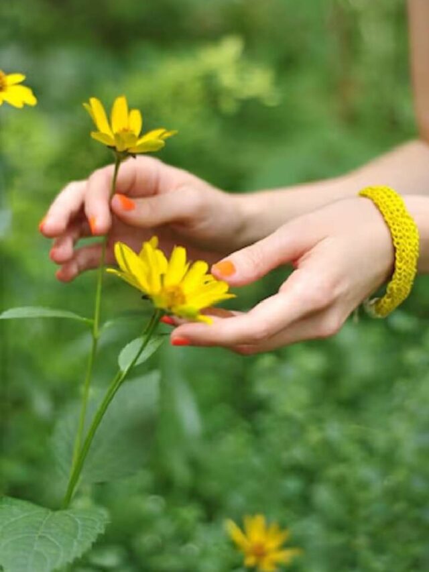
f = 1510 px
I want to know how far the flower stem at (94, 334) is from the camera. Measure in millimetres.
about 907 millimetres
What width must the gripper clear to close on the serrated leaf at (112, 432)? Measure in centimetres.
about 5.8 centimetres
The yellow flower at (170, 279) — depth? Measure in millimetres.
about 839 millimetres
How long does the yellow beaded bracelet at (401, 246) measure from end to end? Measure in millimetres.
about 78 millimetres
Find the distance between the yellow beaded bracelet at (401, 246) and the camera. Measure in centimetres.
about 99.0 centimetres
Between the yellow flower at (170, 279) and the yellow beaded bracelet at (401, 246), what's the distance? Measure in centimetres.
about 21.2 centimetres
